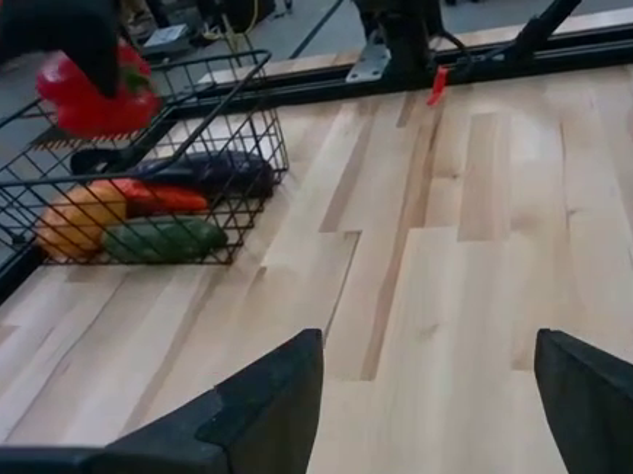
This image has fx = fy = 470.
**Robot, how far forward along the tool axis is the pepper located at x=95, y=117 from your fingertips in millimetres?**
roughly 316 mm

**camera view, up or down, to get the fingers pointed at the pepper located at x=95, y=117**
up

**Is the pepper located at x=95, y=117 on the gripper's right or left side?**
left

